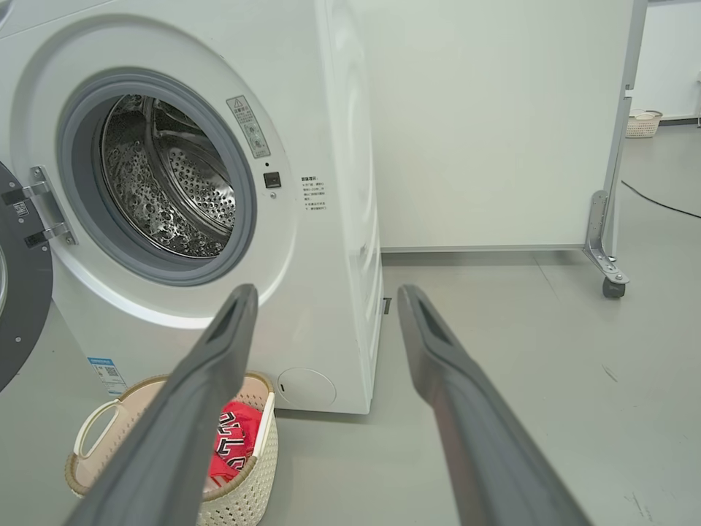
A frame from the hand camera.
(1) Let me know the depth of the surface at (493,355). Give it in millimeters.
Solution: Maybe 734 millimeters.
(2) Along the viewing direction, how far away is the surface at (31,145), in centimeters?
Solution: Depth: 46.6 centimeters.
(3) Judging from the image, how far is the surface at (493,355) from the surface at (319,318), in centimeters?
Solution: I'd say 41.1 centimeters.
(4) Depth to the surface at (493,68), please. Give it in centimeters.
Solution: It's roughly 84.2 centimeters from the lens.
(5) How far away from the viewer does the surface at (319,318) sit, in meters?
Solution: Estimated at 0.511 meters.
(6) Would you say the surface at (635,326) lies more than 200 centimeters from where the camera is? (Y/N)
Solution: N
